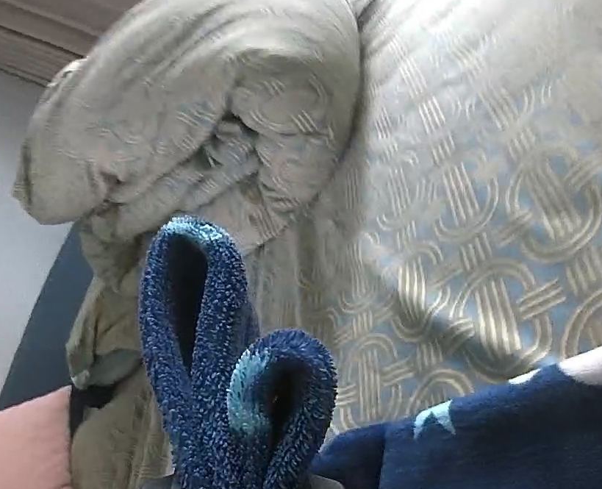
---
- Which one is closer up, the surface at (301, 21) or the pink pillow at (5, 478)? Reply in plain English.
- The surface at (301, 21) is nearer.
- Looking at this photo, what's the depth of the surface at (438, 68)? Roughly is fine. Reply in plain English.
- 449 mm.
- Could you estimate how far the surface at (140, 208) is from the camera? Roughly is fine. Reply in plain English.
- The camera is 707 mm from the surface at (140, 208).
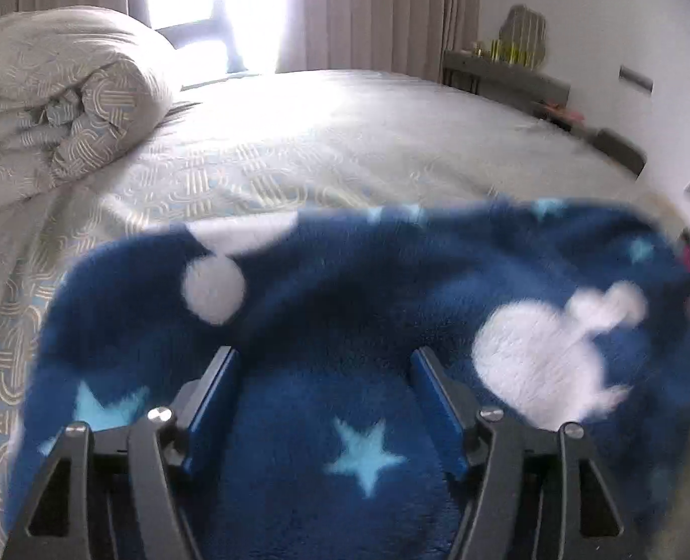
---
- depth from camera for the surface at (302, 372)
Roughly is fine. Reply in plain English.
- Roughly 113 mm.
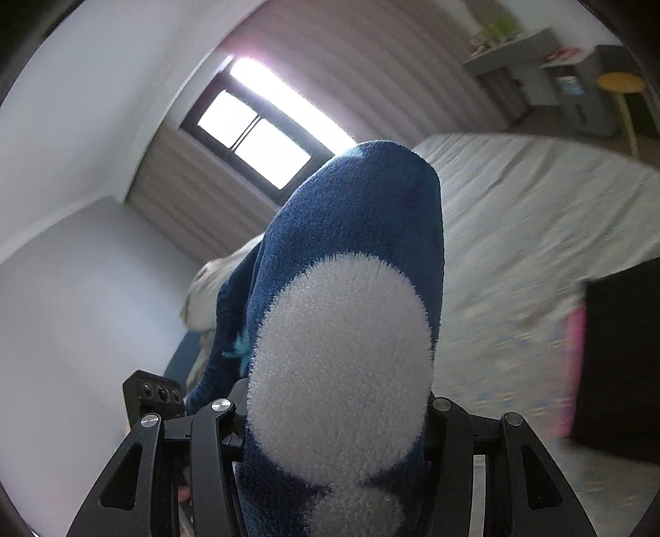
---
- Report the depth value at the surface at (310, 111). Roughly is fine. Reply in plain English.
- It's about 1773 mm away.
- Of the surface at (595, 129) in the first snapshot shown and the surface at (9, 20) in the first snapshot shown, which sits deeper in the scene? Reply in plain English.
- I think the surface at (9, 20) in the first snapshot shown.
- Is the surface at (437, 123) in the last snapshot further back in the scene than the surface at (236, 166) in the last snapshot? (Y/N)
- N
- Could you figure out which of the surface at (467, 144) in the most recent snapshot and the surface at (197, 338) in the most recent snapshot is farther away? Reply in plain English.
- That's the surface at (197, 338) in the most recent snapshot.
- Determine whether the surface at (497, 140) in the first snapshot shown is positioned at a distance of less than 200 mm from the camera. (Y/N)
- N
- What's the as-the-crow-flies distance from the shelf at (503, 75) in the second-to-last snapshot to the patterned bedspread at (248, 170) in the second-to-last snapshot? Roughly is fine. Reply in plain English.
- Around 2164 mm, point to point.
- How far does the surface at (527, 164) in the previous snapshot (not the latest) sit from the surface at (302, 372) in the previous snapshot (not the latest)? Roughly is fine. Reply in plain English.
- ~462 mm
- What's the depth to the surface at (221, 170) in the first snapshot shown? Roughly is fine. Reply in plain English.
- Estimated at 613 mm.
